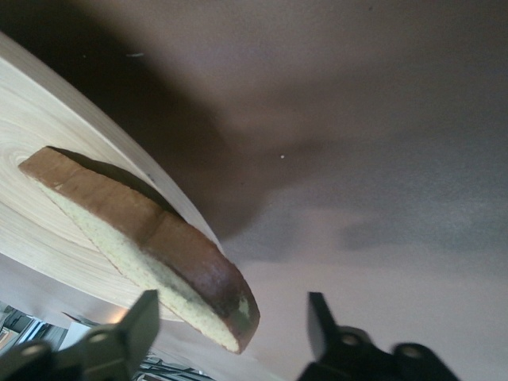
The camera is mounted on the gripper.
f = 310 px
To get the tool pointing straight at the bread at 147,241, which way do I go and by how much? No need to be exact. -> 3 cm to the left; 4 cm up
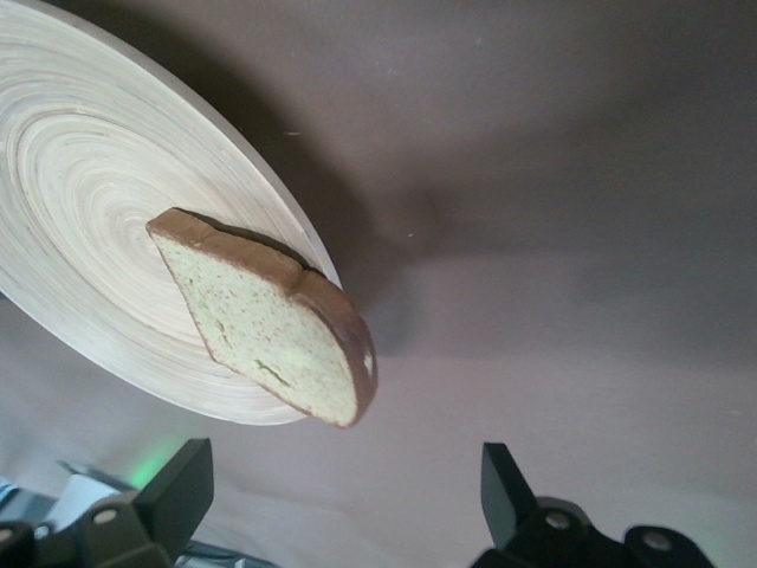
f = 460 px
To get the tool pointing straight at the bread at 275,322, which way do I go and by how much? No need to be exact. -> 4 cm to the left; 3 cm up
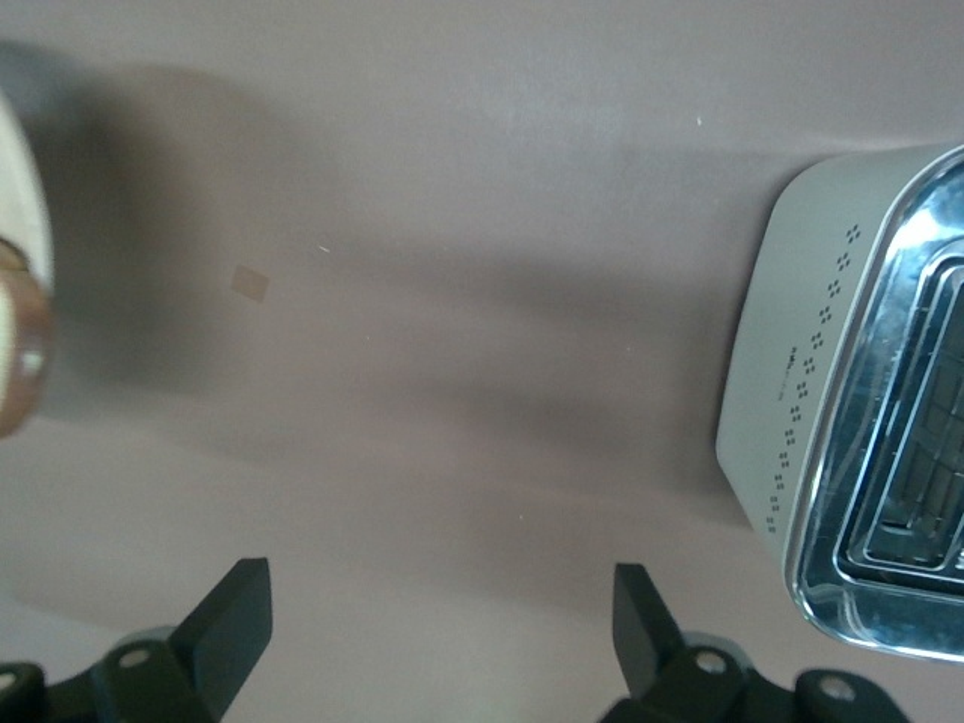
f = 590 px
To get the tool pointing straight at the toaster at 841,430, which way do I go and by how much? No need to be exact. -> 18 cm to the right; 2 cm up
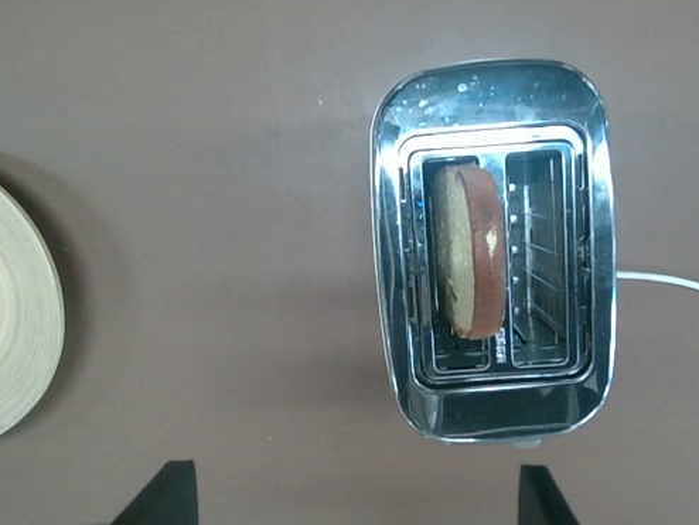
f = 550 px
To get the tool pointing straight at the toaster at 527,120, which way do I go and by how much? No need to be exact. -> 9 cm to the right; 14 cm up
